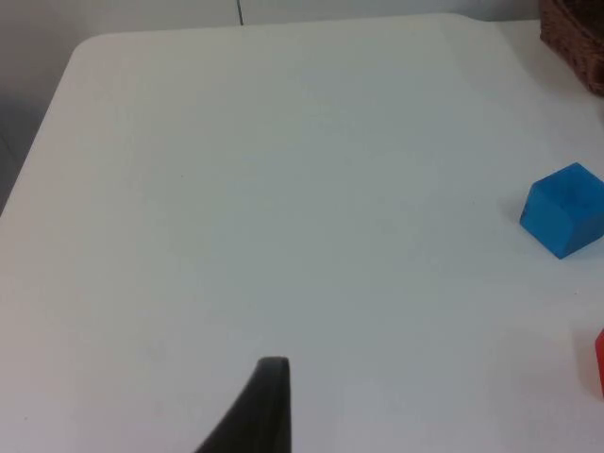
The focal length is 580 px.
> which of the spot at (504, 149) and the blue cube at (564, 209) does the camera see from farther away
spot at (504, 149)
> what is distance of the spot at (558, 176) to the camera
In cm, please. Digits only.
48.3
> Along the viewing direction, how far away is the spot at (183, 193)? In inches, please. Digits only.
22.3
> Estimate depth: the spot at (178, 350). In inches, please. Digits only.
17.9
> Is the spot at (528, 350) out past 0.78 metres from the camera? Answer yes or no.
No
